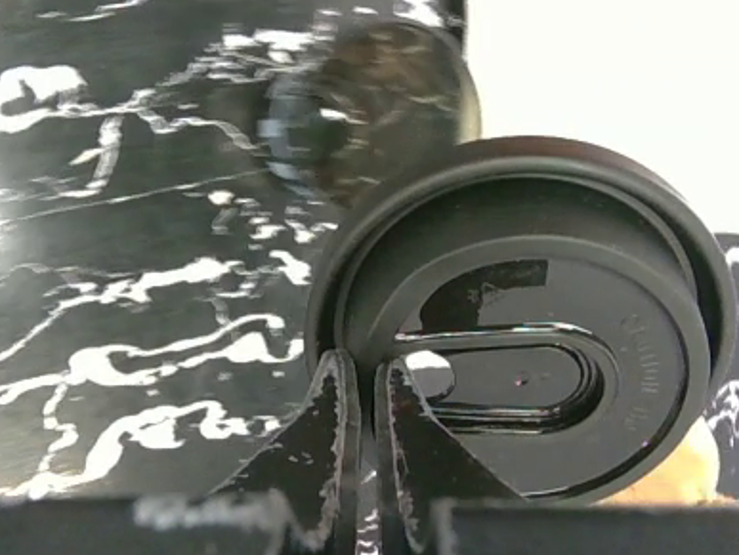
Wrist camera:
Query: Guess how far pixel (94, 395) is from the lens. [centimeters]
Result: Roughly 36 cm.
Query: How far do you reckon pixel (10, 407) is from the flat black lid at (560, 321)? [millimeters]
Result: ~293 mm
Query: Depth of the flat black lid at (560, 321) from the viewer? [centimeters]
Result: Depth: 14 cm.
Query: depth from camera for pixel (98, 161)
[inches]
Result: 14 in from the camera.
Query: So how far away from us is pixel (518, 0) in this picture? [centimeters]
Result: Roughly 40 cm.
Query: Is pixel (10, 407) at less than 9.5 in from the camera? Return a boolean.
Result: False
